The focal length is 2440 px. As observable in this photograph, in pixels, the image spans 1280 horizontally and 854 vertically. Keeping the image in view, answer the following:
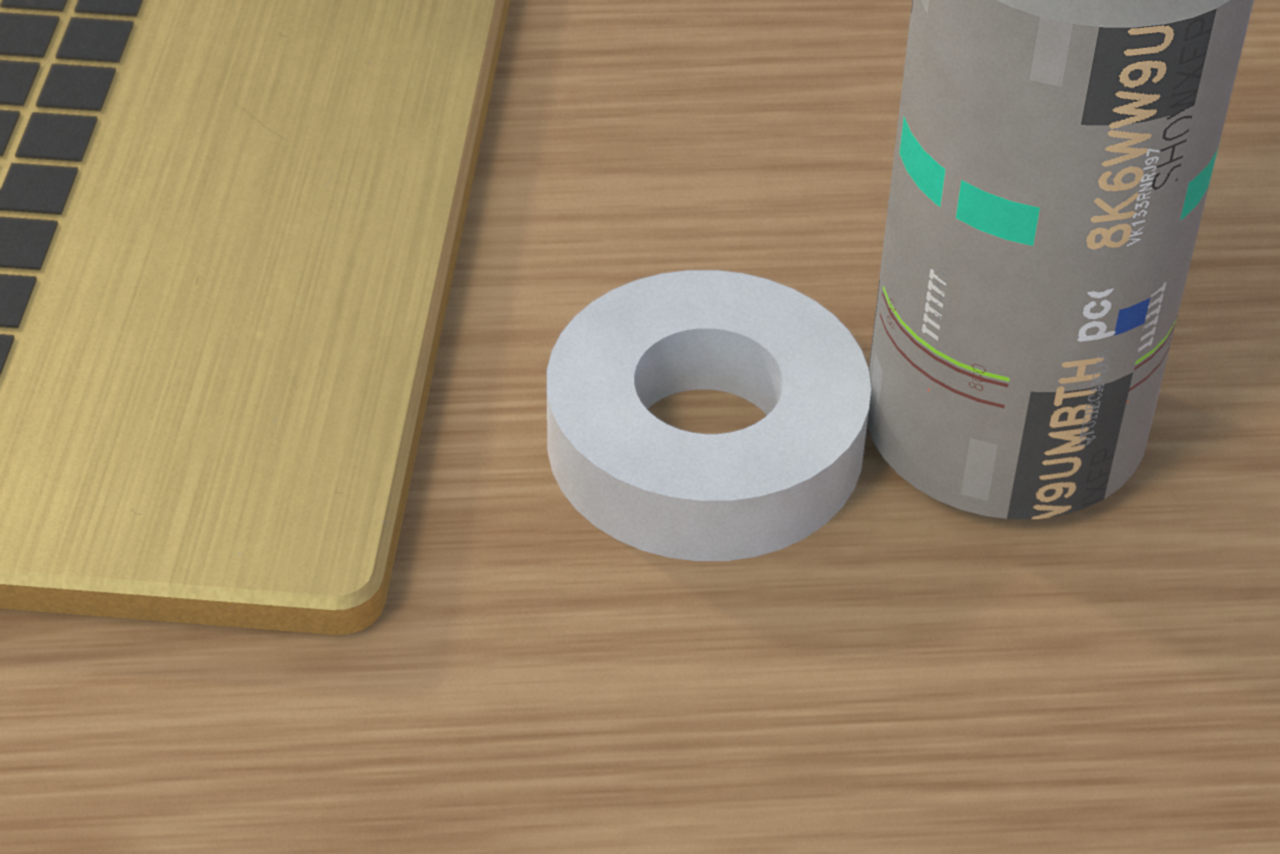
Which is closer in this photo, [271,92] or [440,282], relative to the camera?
[440,282]

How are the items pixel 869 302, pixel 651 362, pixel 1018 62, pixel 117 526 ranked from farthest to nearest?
pixel 869 302
pixel 651 362
pixel 117 526
pixel 1018 62

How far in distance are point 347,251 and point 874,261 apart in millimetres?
124

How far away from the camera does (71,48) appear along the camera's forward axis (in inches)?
23.91

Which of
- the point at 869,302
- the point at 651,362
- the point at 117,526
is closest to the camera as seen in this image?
the point at 117,526

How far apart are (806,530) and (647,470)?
3.8cm

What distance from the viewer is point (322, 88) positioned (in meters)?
0.600

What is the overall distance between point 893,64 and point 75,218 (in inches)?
8.31

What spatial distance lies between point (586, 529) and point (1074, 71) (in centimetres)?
15.1

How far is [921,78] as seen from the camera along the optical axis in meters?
0.455

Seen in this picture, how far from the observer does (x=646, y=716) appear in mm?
484

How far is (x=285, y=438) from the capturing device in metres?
0.518

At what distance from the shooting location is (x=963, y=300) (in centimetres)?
47.6

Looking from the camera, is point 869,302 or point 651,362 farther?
point 869,302

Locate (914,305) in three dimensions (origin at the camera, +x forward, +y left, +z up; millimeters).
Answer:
(488, -55, 24)

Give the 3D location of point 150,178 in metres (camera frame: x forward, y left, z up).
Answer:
(0.575, 0.115, 0.059)

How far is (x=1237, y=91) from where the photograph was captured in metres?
0.624

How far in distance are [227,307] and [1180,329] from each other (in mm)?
217

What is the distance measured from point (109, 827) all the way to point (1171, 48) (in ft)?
0.797

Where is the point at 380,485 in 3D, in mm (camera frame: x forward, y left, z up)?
(509, 54, -12)

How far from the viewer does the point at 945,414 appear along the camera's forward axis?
0.499 meters

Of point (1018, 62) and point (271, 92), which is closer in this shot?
point (1018, 62)

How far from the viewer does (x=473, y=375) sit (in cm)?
54.9
